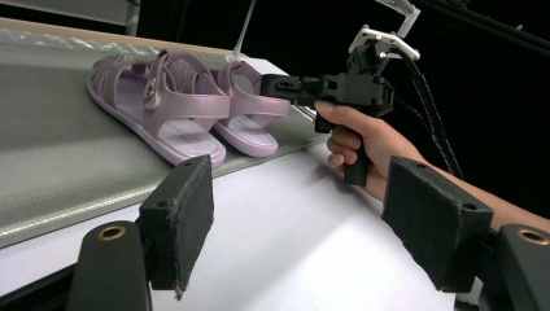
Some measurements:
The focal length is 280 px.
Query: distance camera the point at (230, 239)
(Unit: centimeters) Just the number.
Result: 20.2
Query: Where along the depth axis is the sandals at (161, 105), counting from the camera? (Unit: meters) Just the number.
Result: 0.208
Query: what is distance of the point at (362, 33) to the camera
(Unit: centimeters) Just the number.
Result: 30.0
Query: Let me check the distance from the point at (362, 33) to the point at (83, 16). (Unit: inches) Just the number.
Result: 62.4
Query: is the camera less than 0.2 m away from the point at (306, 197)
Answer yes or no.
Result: No
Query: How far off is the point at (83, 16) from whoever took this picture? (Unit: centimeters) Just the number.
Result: 136.7
